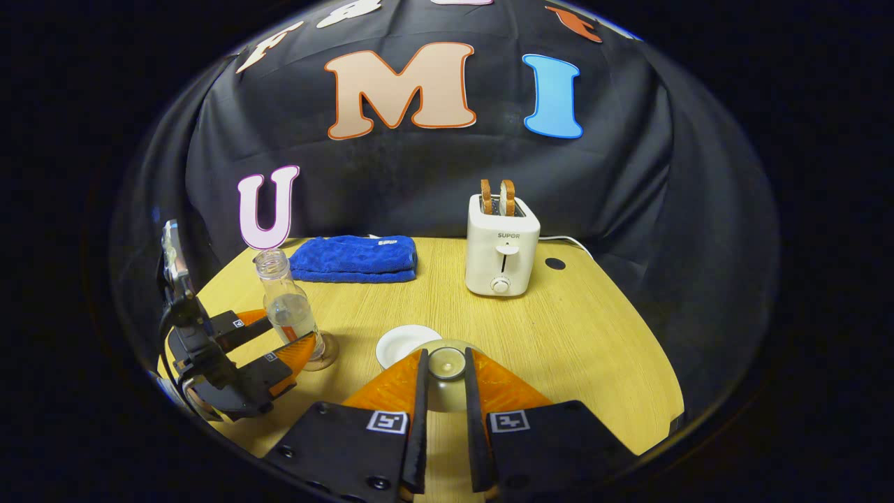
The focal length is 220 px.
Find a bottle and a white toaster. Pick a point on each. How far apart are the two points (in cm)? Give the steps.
Bottle: pixel (287, 304), depth ≈ 19.9 cm
White toaster: pixel (501, 236), depth ≈ 34.9 cm
Gap across the image ≈ 28.4 cm
Depth gap = 34.9 - 19.9 = 15.0 cm
Total distance = √(gap across the image² + depth gap²) = √(28.4² + 15.0²) = 32.1 cm
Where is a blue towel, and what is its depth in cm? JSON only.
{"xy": [343, 259], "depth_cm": 49.3}
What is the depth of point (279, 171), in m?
0.531
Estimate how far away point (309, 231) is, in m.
0.671
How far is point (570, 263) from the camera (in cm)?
52.6
